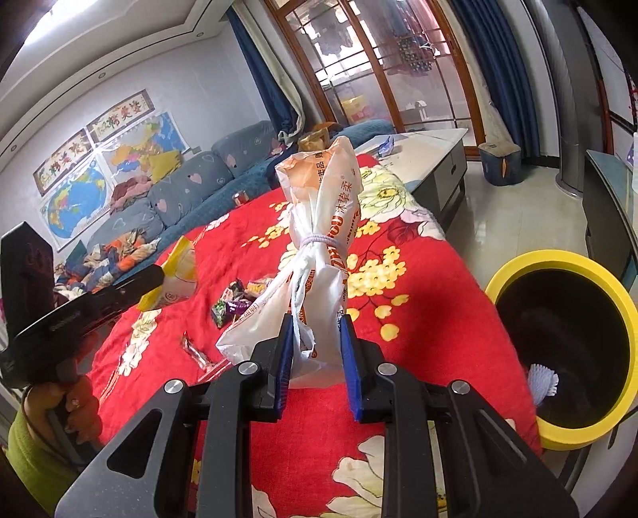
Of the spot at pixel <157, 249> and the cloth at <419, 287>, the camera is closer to the cloth at <419, 287>.
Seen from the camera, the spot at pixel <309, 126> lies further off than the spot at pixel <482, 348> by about 2.28 m.
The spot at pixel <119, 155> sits 1.89 m from the camera.
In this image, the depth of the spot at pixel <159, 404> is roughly 0.05 m.
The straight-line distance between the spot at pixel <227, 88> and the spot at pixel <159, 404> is 3.64 m.
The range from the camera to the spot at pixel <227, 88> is 2.54 m.
